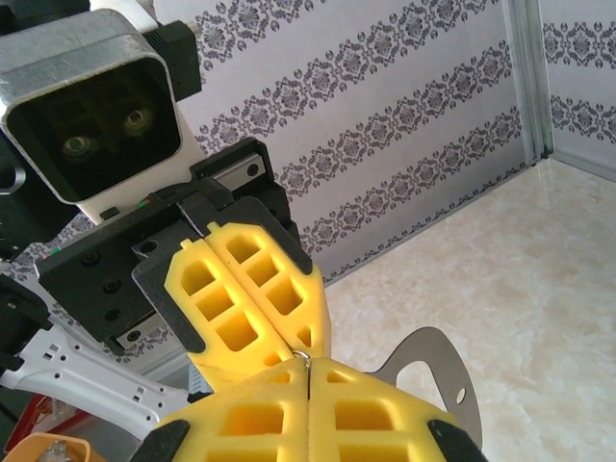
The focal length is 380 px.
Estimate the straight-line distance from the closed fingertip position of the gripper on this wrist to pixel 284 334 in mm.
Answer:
27

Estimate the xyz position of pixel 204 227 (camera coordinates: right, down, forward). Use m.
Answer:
(-0.037, -0.003, 0.136)

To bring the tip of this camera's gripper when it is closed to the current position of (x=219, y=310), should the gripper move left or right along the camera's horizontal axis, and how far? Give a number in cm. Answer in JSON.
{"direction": "left", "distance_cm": 3.0}

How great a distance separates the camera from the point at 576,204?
2.070 ft

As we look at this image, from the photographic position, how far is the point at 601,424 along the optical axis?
1.311ft

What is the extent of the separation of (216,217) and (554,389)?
0.48m

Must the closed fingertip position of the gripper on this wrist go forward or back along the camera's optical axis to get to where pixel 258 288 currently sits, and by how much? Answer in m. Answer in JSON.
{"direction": "forward", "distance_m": 0.033}

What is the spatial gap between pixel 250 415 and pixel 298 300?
6.0 centimetres

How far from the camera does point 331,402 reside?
0.229 ft

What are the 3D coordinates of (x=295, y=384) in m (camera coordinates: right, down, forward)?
(-0.002, 0.030, 0.077)

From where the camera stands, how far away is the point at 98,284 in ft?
0.46

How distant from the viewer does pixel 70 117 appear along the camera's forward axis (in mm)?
97

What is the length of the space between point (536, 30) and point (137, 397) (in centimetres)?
84.7

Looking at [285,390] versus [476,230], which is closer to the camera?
[285,390]

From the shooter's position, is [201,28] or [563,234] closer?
[201,28]

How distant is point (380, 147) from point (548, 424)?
1.657 feet

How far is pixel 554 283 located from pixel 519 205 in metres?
0.19

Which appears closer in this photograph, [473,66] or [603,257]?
[603,257]

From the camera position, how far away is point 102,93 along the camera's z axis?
0.10 metres

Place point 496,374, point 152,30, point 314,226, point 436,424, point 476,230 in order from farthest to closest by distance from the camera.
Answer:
point 314,226 → point 476,230 → point 496,374 → point 152,30 → point 436,424

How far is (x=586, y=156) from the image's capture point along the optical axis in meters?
0.71

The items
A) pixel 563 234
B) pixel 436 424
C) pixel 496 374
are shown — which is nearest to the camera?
pixel 436 424

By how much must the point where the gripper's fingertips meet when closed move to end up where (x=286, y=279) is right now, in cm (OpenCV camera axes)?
(-0.8, -2.0, 3.6)

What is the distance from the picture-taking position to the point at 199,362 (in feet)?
0.37

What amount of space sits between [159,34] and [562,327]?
565 millimetres

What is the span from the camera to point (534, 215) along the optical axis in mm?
656

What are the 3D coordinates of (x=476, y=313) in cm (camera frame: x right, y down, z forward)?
(25.3, 11.7, 56.5)
